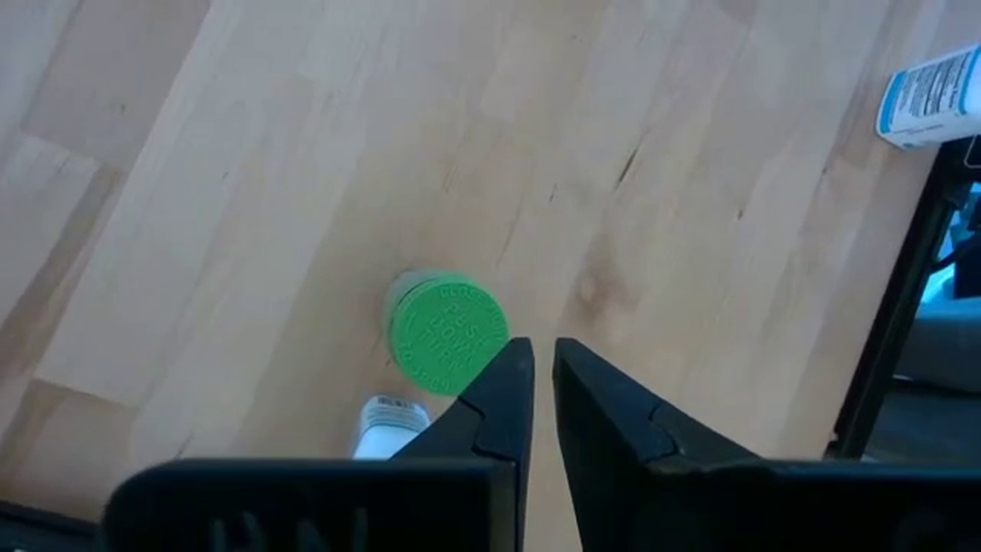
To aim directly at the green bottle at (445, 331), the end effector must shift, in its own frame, down.
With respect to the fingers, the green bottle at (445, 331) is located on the left.
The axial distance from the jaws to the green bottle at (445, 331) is 73 millimeters.
